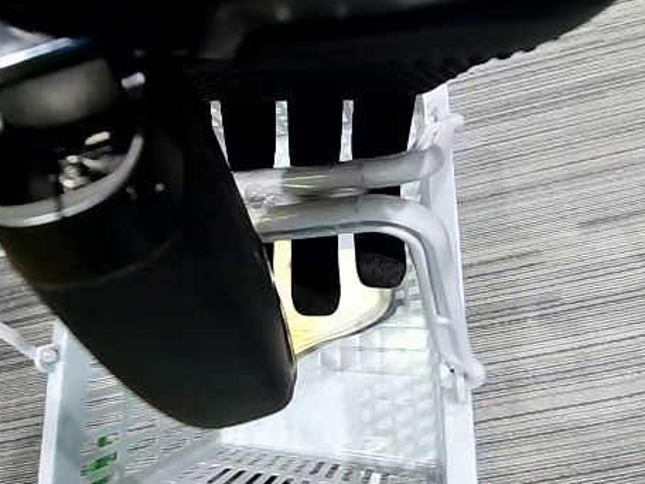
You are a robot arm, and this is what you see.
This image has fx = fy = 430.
### Depth reading at the point at <221, 280>? Reply in plain English.
It's about 6.7 centimeters away.

### What is the depth value of the point at <285, 355>? Reply in plain English.
9.3 centimeters from the camera.

### What's the z-distance of the point at <583, 64> from the camera? Reply in plain English.
Estimated at 75.7 centimeters.

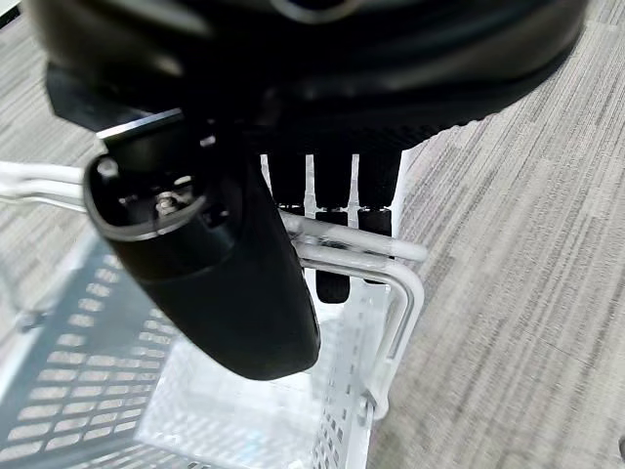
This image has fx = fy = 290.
### Depth reading at the point at <204, 427>? Reply in plain English.
It's about 32.8 centimeters away.

### What is the depth value of the point at <525, 280>? Reply in plain English.
58.6 centimeters from the camera.

### What's the z-distance of the point at <277, 373> from the camera? Reply in plain English.
Estimated at 8.1 centimeters.

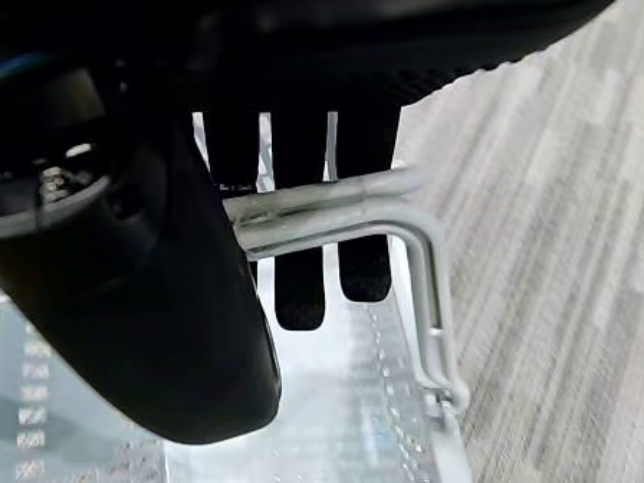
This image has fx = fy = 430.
### Depth reading at the point at <614, 459>? Reply in plain English.
It's about 55.7 centimeters away.

### What is the depth value of the point at <641, 112>? Reply in plain English.
82.0 centimeters from the camera.

### What's the z-distance of the point at <443, 98> from the camera? Reply in plain English.
Estimated at 89.5 centimeters.

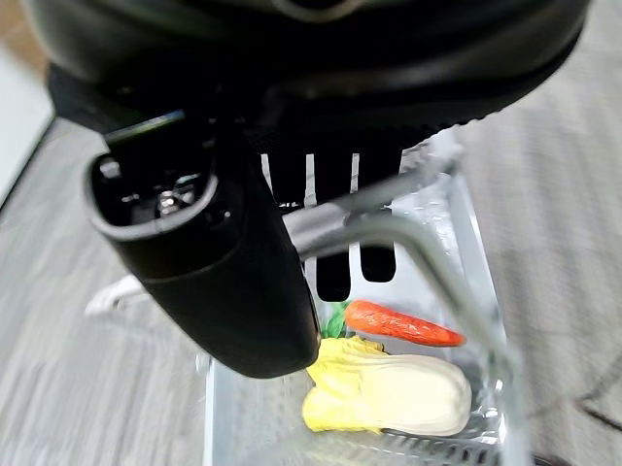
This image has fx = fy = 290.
### Depth reading at the point at <124, 396>? Reply in plain English.
It's about 80.8 centimeters away.

### What is the depth value of the point at <75, 432>? Reply in plain English.
81.3 centimeters from the camera.

### What's the z-distance of the point at <491, 211> from the camera? Reply in plain English.
Estimated at 66.9 centimeters.

